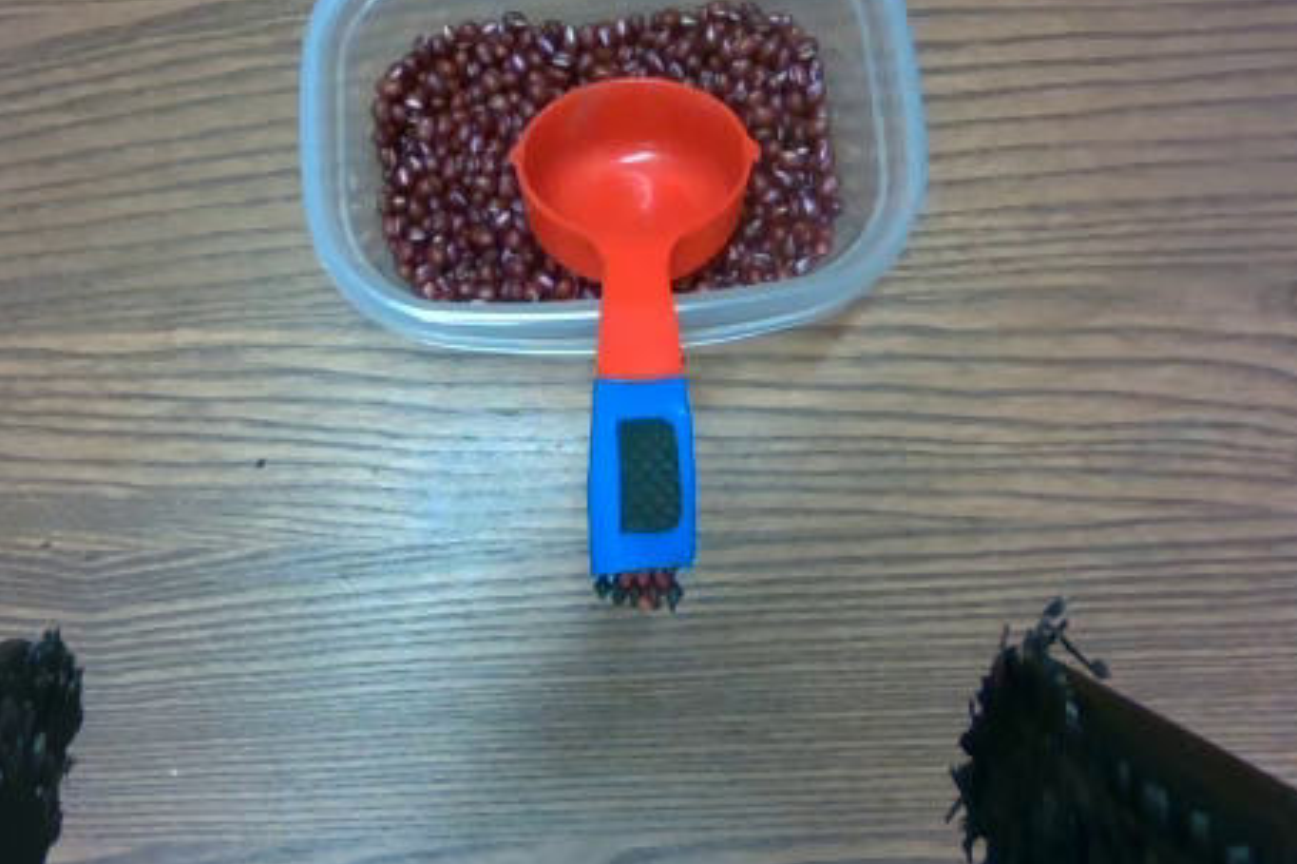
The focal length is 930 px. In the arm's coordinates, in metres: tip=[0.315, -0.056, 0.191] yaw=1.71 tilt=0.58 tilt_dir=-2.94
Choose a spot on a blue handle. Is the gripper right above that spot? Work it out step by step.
Blue handle: pixel (639, 480)
Where the gripper would land: (562, 557)
Offset right in the image ≈ 0.018 m
Offset up in the image ≈ 0.023 m
Image right, in the arm's axes = (cos(yaw), sin(yaw)) = (cos(1.71), sin(1.71)) = (-0.139, 0.990)
Image up, in the arm's axes = (-sin(yaw), cos(yaw)) = (-0.990, -0.139)
Move = offset right * image right + offset up * image up = 0.018 * (-0.139, 0.990) + 0.023 * (-0.990, -0.139) = (-0.025, 0.015) m
Target = tip + move = (0.315, -0.056) + (-0.025, 0.015) = (0.290, -0.041) m
Distance to move = sqrt((-0.025)^2 + 0.015^2) = 0.029 m
Lined up (within 0.02 m)? 0.029 >= 0.02, so no
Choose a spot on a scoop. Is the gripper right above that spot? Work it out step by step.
Scoop: pixel (634, 155)
Where the gripper would land: (562, 557)
Offset right in the image ≈ 0.023 m
Offset up in the image ≈ 0.122 m
Image right, in the arm's axes = (cos(yaw), sin(yaw)) = (cos(1.71), sin(1.71)) = (-0.139, 0.990)
Image up, in the arm's axes = (-sin(yaw), cos(yaw)) = (-0.990, -0.139)
Move = offset right * image right + offset up * image up = 0.023 * (-0.139, 0.990) + 0.122 * (-0.990, -0.139) = (-0.124, 0.006) m
Target = tip + move = (0.315, -0.056) + (-0.124, 0.006) = (0.191, -0.050) m
Distance to move = sqrt((-0.124)^2 + 0.006^2) = 0.124 m
Lined up (within 0.02 m)? 0.124 >= 0.02, so no
